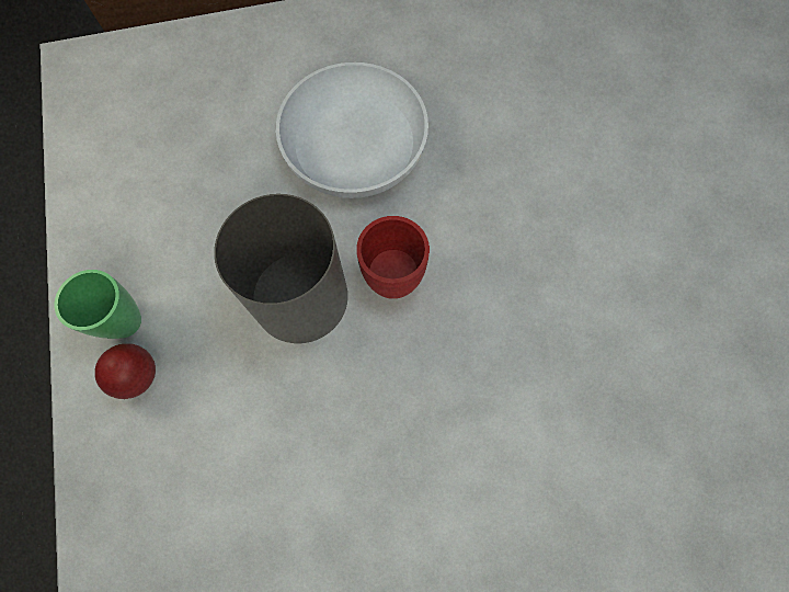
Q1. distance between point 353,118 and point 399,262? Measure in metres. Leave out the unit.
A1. 0.15

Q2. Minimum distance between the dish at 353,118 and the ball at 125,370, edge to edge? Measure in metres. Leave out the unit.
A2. 0.19

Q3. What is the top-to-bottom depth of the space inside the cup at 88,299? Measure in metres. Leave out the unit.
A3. 0.06

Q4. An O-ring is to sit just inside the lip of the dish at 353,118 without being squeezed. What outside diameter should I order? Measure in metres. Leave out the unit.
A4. 0.13

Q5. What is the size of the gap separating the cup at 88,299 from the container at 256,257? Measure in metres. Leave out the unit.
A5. 0.08

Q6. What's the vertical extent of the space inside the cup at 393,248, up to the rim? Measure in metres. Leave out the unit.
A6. 0.05

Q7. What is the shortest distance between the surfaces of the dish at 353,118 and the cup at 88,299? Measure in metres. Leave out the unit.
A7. 0.17

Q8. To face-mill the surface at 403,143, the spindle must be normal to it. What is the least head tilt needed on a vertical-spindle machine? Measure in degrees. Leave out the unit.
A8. 0

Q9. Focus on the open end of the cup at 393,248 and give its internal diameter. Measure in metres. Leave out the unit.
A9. 0.05

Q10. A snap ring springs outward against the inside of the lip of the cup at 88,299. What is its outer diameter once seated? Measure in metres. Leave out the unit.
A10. 0.04

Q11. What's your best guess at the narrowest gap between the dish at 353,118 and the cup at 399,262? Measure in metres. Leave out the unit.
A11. 0.04

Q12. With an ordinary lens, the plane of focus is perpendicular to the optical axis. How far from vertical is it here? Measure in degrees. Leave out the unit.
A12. 72

